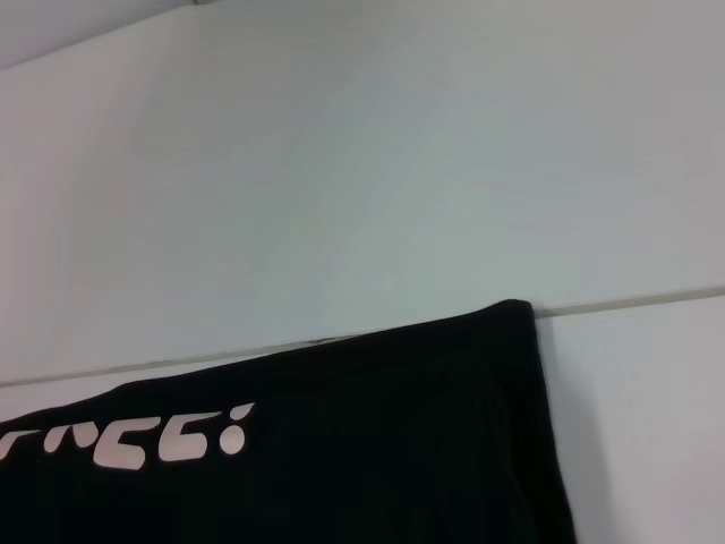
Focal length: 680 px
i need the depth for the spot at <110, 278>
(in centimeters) It's roughly 51.8 cm from the lens.
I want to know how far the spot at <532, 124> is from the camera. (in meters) Roughly 0.454 m from the viewpoint.
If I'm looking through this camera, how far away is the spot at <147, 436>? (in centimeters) 38.2 cm.
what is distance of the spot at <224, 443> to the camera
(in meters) 0.355 m from the camera.
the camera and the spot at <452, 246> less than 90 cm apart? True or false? True
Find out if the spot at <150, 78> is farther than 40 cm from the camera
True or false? True
